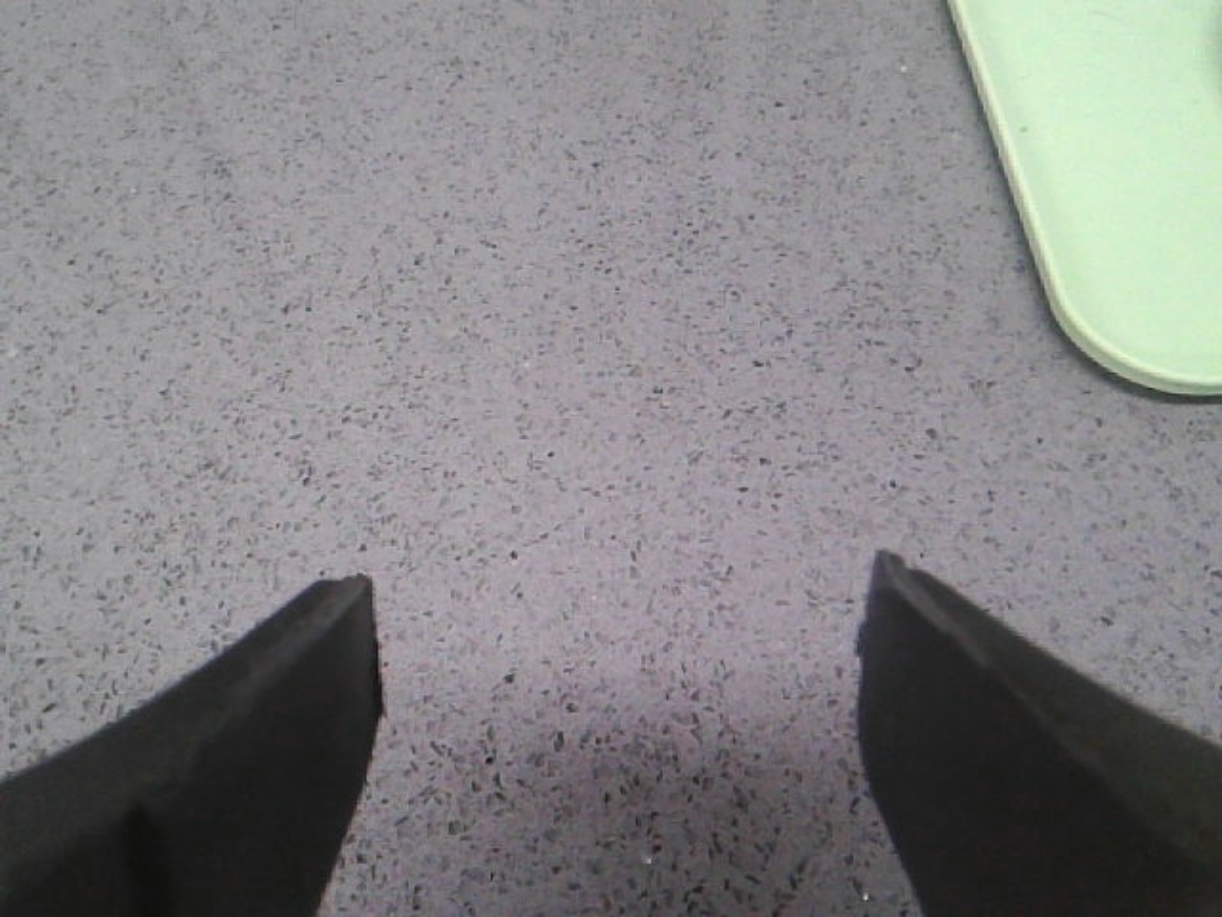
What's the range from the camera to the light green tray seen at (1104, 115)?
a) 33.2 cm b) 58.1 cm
a
